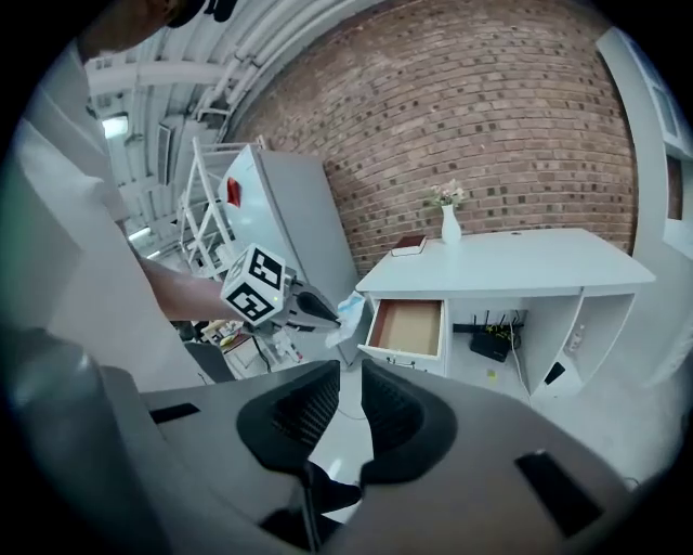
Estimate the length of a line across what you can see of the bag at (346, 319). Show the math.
True size: about 10.5 cm
Edge pixels: (337, 344), (357, 293)
Apparent size = sqrt((357 - 337)^2 + (344 - 293)^2) = 55 px
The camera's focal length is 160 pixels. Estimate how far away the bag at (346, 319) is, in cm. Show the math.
Distance from the camera = focal length * true size / apparent size = 160 * 10.5 / 55 = 30.5 cm
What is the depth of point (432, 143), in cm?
75.8
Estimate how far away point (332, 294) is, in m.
1.131
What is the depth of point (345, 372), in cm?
122.4
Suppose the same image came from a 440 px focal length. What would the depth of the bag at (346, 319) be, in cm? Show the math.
Distance from the camera = focal length * true size / apparent size = 440 * 10.5 / 55 = 84.0 cm
